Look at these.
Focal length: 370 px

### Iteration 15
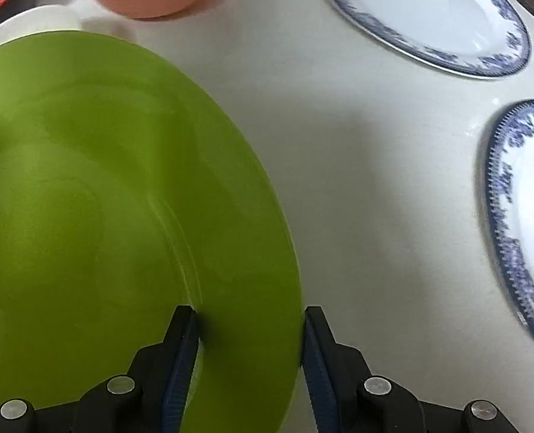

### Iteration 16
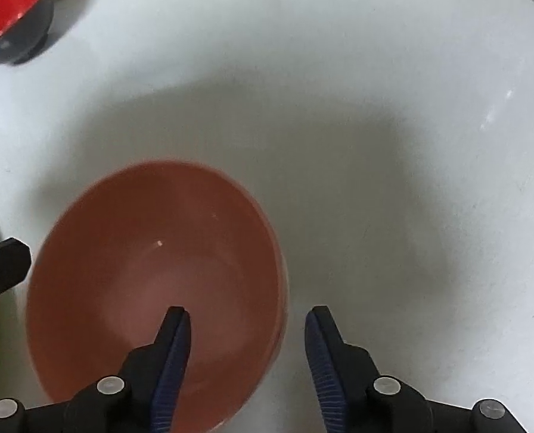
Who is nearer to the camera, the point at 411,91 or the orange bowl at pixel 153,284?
the orange bowl at pixel 153,284
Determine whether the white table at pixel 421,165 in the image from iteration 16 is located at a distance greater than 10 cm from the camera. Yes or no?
yes
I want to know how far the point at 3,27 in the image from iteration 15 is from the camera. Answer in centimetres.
20.3 cm
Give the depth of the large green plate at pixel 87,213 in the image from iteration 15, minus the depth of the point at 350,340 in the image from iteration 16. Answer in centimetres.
-5.4 cm
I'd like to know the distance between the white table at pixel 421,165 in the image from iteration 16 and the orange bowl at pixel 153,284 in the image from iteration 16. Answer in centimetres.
17.4 cm
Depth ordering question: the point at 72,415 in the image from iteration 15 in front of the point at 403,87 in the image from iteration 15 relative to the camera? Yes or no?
yes
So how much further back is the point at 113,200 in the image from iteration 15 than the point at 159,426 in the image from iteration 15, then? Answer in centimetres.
6.2 cm
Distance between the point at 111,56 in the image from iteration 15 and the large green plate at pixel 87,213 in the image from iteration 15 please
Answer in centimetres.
5.9 cm
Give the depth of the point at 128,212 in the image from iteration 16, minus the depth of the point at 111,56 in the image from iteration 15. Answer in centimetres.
6.3 cm
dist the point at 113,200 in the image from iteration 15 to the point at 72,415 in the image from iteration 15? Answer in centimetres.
8.2 cm
